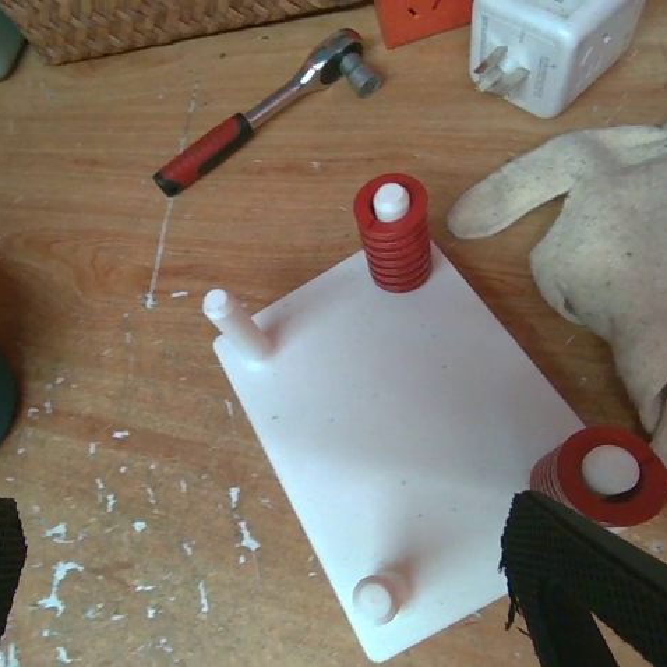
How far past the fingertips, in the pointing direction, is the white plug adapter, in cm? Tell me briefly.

Around 21.8 cm forward.

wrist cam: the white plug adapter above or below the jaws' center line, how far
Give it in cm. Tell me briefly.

Approximately 7.6 cm up.

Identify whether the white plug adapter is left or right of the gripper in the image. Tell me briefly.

Easy: right.

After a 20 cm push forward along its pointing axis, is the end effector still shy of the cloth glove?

nope

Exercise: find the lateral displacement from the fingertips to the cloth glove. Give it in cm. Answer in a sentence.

It's 14.2 cm right.

